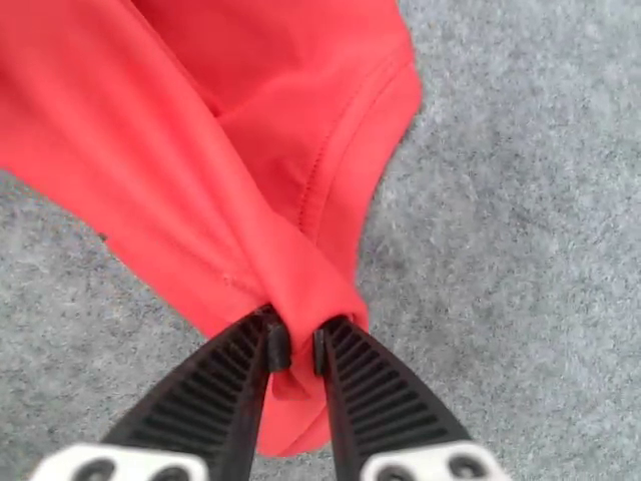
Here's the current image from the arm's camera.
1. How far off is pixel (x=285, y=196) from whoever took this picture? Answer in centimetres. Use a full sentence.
The range from the camera to pixel (x=285, y=196) is 18 centimetres.
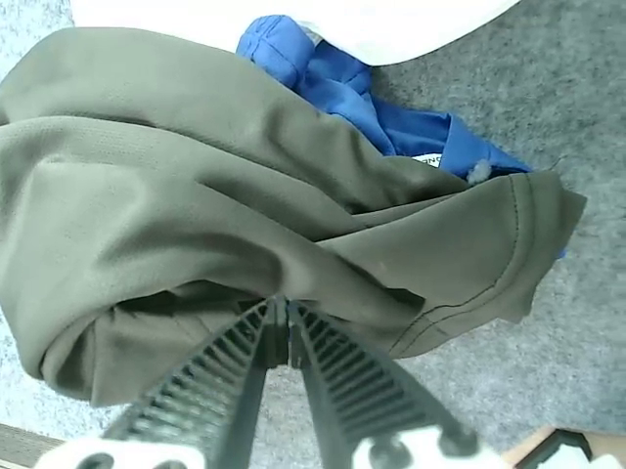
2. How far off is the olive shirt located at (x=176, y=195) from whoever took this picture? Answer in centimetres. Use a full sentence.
The range from the camera to the olive shirt located at (x=176, y=195) is 14 centimetres.
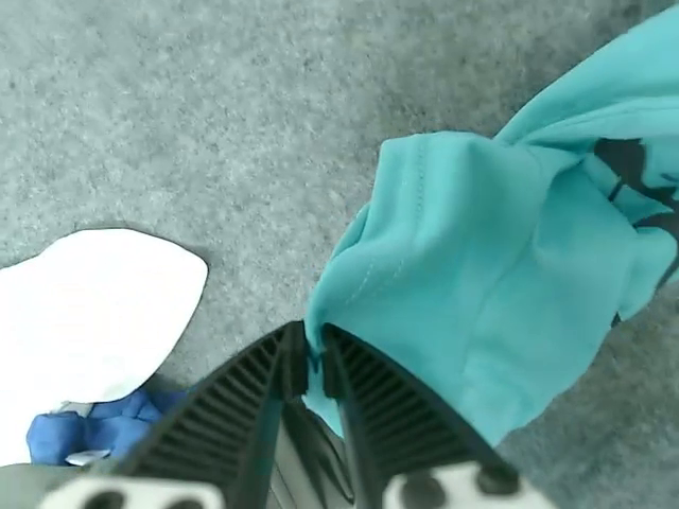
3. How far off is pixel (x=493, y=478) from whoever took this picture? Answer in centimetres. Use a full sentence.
The range from the camera to pixel (x=493, y=478) is 7 centimetres.
